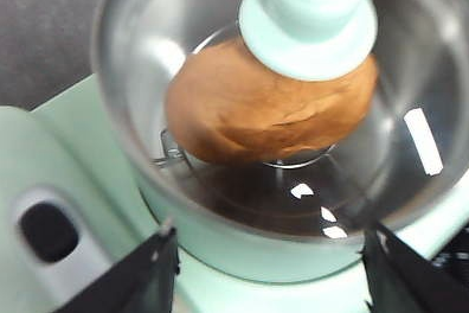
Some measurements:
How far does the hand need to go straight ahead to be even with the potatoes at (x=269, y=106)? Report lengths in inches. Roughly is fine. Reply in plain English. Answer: 3 inches forward.
